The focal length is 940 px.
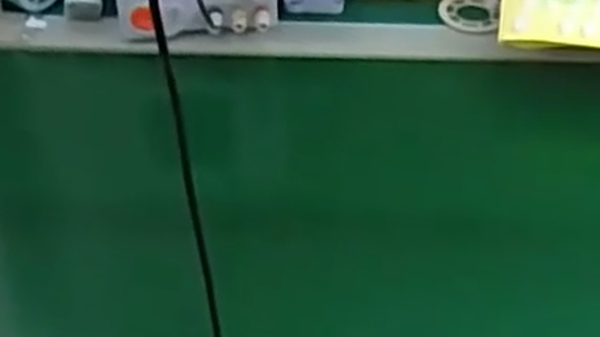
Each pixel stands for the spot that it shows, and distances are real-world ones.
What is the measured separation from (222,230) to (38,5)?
25.2cm

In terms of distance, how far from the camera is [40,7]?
798mm

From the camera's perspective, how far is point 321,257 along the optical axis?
88.4 cm

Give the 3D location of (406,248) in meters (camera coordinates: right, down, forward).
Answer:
(0.101, 0.075, 0.891)

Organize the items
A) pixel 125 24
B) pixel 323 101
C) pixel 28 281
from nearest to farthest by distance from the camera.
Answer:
pixel 125 24, pixel 323 101, pixel 28 281

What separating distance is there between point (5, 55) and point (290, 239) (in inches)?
11.89

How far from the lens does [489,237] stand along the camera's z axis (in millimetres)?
885

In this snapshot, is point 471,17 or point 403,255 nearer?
point 471,17

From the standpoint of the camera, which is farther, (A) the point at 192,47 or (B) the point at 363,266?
(B) the point at 363,266

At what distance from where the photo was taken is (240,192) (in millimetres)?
847

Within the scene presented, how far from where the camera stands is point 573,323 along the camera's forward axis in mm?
873

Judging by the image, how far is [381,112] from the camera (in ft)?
2.823

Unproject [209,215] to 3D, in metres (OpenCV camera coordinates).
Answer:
(-0.080, 0.041, 0.839)

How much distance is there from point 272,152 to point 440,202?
0.551 feet

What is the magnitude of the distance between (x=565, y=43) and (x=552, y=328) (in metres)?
0.323

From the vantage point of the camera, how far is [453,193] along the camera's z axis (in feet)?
2.894

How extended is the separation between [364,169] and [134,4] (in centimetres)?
26.6

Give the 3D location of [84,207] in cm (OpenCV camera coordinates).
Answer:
(-20.5, 3.7, 90.4)

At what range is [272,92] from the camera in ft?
2.725

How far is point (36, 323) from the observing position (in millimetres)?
957

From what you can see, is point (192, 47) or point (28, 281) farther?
point (28, 281)

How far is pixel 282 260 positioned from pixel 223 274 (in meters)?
0.056

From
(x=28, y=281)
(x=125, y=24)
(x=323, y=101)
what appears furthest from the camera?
(x=28, y=281)
